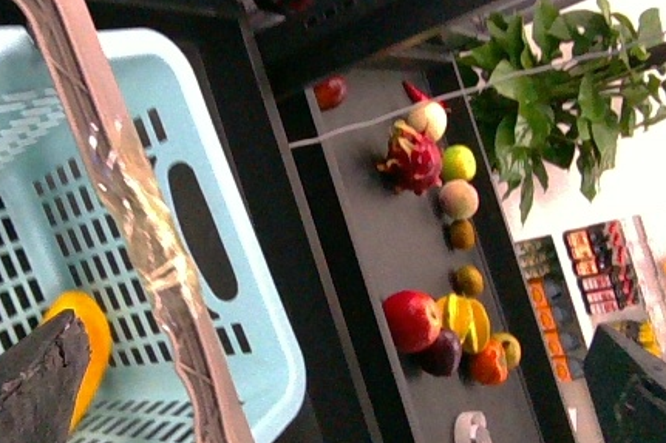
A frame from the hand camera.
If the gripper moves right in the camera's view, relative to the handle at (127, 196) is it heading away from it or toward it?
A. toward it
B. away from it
B
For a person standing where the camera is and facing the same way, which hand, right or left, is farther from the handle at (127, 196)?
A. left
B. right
B
